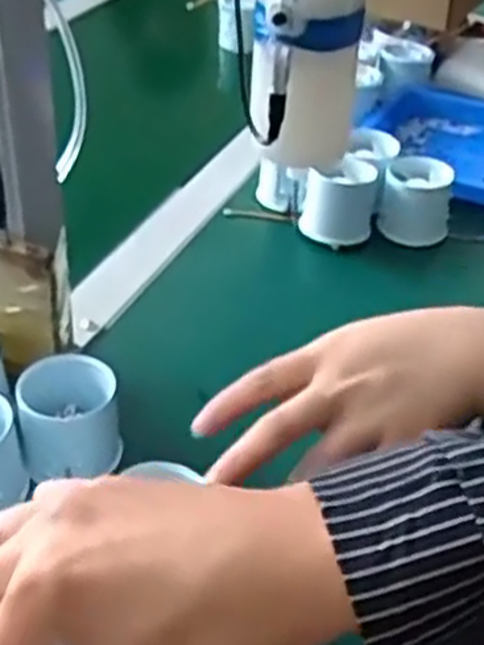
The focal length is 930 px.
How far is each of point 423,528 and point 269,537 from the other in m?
0.051

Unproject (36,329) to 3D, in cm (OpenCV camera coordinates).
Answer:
(-11.6, 0.3, 52.6)

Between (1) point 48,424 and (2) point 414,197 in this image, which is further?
(2) point 414,197

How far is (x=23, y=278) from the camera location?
510mm

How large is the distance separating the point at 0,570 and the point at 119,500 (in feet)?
0.178

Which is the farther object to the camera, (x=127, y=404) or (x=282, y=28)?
(x=127, y=404)

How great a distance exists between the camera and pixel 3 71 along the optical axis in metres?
0.454

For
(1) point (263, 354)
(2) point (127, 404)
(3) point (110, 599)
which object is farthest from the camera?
(1) point (263, 354)

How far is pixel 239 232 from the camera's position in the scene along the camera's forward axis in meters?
0.732

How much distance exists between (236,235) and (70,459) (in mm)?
279

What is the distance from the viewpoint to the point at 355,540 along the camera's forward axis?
30.9 cm

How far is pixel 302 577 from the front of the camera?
0.302 meters

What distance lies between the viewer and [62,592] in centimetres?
30.2

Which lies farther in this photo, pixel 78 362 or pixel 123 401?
pixel 123 401

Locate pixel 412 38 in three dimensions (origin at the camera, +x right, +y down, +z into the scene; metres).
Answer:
(0.172, -0.287, 0.917)

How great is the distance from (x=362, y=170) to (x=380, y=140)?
0.183 feet

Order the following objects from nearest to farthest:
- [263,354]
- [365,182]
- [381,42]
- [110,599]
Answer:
[110,599] → [263,354] → [365,182] → [381,42]

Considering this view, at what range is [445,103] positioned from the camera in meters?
0.922

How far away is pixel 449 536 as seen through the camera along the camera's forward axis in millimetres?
305

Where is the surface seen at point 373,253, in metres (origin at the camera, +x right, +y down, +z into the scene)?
(0.103, -0.054, 0.719)

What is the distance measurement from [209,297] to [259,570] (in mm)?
383

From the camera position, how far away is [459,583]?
30.3 cm

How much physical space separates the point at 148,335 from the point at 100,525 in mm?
316
